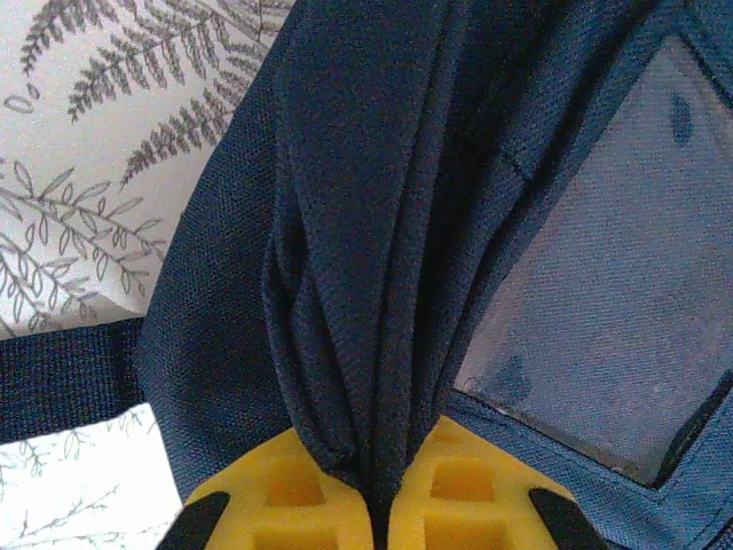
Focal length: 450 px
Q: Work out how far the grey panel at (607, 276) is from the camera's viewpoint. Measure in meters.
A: 0.171 meters
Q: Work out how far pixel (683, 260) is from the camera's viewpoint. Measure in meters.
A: 0.182 meters
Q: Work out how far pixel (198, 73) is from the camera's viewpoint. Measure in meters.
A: 0.119 meters
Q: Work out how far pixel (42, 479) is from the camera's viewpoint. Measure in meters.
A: 0.115 meters
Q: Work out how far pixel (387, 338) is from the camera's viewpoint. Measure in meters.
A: 0.076 meters
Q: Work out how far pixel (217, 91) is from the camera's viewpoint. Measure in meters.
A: 0.122 meters
